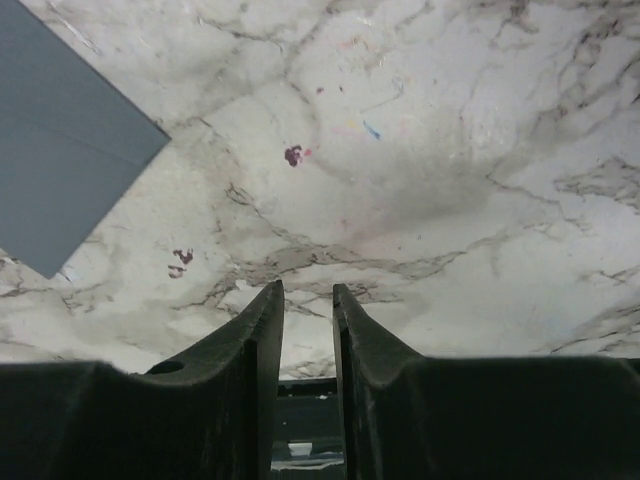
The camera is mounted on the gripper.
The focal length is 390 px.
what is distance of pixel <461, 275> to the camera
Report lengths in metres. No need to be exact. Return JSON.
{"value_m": 0.21}
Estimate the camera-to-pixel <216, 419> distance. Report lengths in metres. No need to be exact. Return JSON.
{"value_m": 0.06}
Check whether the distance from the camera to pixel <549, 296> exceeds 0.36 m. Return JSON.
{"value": false}
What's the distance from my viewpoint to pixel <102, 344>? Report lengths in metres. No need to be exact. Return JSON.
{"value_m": 0.23}
